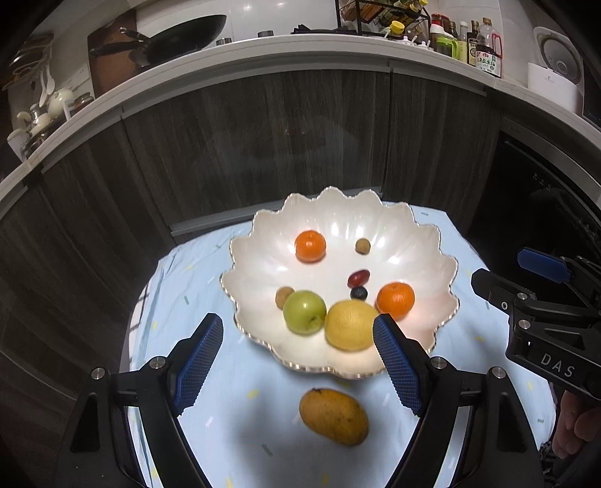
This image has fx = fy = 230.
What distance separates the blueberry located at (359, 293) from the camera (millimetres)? The blueberry located at (359, 293) sits about 277 millimetres away.
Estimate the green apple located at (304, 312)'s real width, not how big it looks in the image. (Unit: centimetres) Close to 4.6 centimetres.
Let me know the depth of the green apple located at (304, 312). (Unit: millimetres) The camera is 235 millimetres from the green apple located at (304, 312).
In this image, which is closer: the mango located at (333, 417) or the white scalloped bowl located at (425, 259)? The mango sits closer.
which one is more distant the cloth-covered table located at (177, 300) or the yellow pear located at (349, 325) The cloth-covered table is farther.
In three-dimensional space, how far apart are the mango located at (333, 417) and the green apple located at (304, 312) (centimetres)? I'd say 11.1 centimetres.
